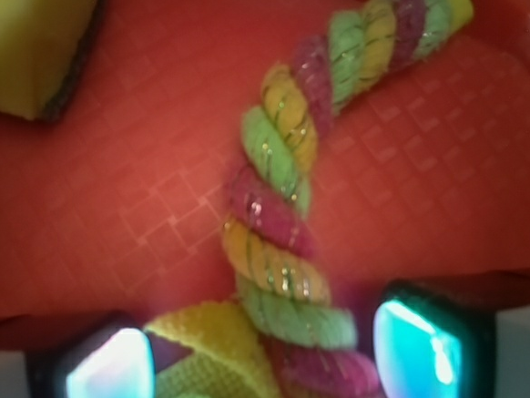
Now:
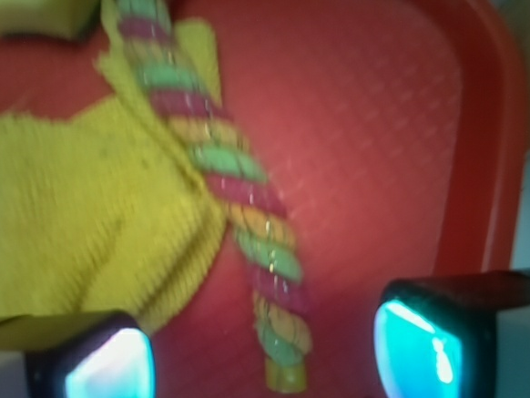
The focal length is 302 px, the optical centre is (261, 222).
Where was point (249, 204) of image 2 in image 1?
moved
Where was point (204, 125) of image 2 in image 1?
moved
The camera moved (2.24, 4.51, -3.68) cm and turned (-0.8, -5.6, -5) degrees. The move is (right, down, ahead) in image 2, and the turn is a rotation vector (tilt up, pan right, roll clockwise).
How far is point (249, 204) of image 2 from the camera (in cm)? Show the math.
In image 1: it moved, so can't triangulate
Depth ~ 9.0 cm
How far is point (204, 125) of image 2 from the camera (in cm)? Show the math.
In image 1: it moved, so can't triangulate
Depth ~ 9.8 cm
